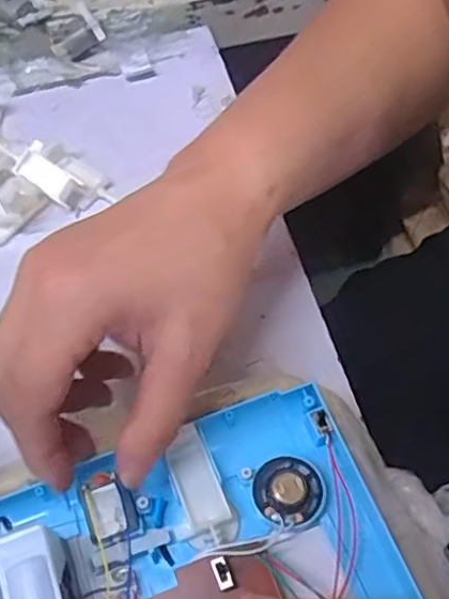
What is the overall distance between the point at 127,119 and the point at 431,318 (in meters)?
0.24

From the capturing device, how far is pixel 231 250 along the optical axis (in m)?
0.23

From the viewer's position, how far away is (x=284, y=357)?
33.4 cm

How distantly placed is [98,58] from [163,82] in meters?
0.05

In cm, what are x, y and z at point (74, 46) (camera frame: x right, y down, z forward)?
(-10.2, -16.7, 43.4)

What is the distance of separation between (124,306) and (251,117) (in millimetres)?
112

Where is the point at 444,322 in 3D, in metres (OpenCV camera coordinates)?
(0.149, 0.018, 0.441)

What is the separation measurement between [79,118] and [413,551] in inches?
12.62

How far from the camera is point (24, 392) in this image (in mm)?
210

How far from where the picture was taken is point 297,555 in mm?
255

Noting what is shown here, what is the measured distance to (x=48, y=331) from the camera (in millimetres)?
208

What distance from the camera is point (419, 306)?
17.67 inches

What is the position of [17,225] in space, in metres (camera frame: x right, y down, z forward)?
(-0.122, -0.042, 0.369)

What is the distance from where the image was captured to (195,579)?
0.24 metres

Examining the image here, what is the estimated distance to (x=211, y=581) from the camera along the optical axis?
0.782 ft

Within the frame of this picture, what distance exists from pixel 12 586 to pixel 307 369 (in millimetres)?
178

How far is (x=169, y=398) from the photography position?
227 mm
